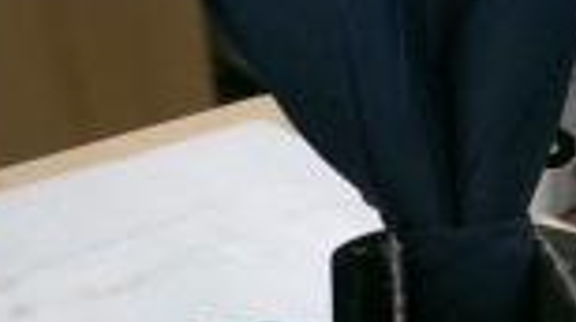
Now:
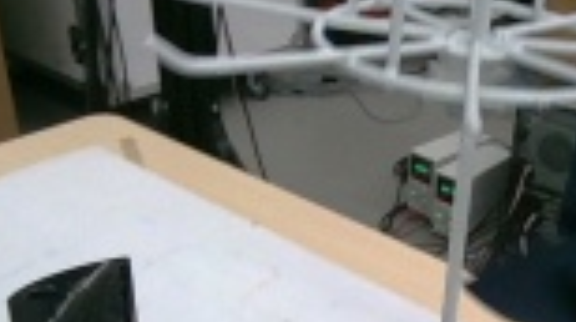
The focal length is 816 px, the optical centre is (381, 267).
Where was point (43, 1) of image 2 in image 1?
hidden
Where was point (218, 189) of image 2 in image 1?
hidden
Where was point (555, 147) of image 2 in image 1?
out of view
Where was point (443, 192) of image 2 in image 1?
out of view
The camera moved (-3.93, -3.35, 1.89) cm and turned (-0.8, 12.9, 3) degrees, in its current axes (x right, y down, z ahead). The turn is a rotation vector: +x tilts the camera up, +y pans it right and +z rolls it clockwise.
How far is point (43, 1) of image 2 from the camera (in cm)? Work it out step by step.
Same point in image 1: hidden, so can't triangulate
Depth ≈ 221.4 cm
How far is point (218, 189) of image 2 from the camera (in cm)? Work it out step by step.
Same point in image 1: hidden, so can't triangulate
Depth ≈ 64.1 cm
